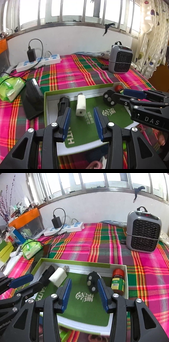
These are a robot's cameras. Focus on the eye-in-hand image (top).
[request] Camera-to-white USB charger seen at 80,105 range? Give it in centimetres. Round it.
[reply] 17 cm
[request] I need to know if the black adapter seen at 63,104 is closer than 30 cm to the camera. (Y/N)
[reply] Y
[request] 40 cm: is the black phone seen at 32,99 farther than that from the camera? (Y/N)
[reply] N
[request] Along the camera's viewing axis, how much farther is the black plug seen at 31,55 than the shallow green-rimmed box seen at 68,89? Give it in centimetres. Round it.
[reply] 13 cm
